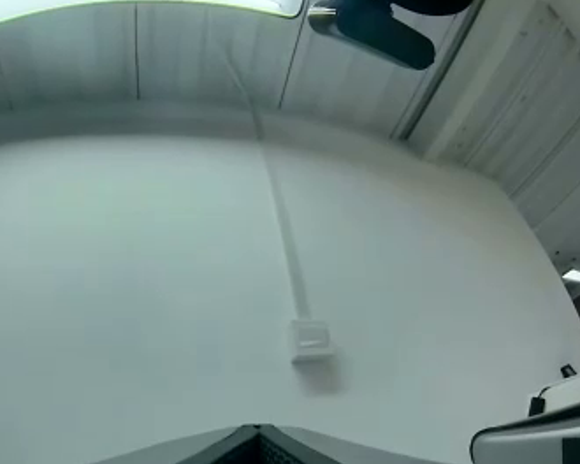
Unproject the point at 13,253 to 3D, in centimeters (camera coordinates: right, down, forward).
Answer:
(-72.1, 1.6, 48.4)

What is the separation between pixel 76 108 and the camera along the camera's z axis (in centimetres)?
103.2

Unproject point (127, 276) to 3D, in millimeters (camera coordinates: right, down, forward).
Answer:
(-380, 93, 545)

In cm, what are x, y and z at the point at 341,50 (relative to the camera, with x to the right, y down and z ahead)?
(27.0, -91.2, 125.6)

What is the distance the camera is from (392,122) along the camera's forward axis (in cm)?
158.2

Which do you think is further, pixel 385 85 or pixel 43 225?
pixel 385 85

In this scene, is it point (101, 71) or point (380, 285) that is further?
point (101, 71)

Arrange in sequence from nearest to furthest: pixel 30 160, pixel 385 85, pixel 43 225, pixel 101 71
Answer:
1. pixel 43 225
2. pixel 30 160
3. pixel 101 71
4. pixel 385 85

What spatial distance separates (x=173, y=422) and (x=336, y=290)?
1.651 feet

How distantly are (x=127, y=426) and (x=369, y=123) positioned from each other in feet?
5.78

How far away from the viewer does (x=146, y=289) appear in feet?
1.77

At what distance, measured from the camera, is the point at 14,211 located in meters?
0.57

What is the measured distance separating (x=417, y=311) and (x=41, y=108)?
6.118 ft

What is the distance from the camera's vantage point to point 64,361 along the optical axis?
1.227 feet

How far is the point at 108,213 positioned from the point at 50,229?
0.17 m

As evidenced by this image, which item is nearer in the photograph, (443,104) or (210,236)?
(210,236)

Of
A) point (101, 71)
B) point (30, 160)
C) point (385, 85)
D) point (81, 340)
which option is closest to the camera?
point (81, 340)

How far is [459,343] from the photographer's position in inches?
27.91

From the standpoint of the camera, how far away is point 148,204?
71.5cm

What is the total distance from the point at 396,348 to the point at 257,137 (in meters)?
0.95

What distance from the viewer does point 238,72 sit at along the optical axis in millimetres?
1259

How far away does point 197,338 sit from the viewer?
0.50 m

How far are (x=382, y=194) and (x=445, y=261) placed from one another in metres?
0.36
